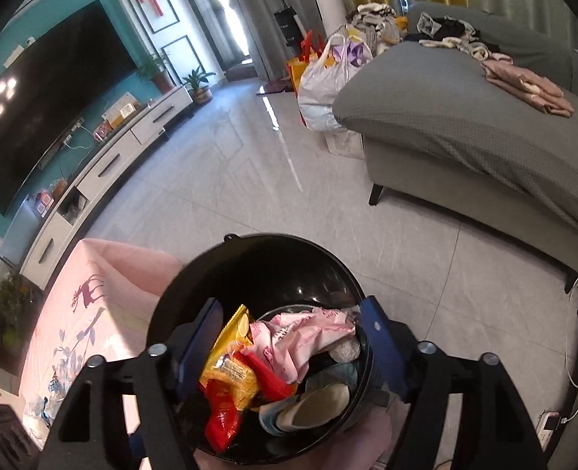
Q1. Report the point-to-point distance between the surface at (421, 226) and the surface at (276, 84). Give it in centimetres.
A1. Around 162.0 centimetres

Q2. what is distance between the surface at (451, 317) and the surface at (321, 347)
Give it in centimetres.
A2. Around 45.3 centimetres

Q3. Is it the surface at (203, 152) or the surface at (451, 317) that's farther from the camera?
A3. The surface at (203, 152)

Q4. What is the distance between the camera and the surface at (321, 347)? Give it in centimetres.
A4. Around 21.8 centimetres

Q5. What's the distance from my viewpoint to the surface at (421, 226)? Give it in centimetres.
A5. Around 63.1 centimetres

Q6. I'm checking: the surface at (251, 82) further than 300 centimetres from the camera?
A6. Nope

